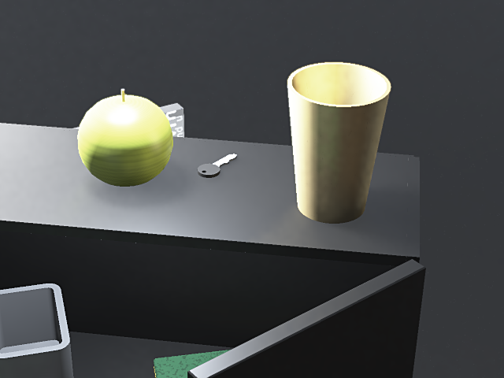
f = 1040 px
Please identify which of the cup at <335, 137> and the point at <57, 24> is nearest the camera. The cup at <335, 137>.
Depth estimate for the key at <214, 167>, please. Approximately 0.87 meters.
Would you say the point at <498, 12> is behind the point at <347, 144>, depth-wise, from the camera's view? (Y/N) Y.
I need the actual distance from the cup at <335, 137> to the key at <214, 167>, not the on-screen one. Approximately 0.15 meters.
